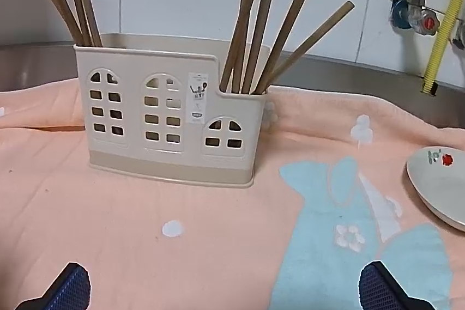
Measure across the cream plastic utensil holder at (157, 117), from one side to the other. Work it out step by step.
Actual size: about 15.4 cm
Edge pixels: (160, 178), (173, 37)
Size in the image = sqrt((173 - 160)^2 + (178 - 37)^2) = 142 px
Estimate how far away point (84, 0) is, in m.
0.260
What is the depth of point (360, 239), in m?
0.309
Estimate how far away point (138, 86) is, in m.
0.304
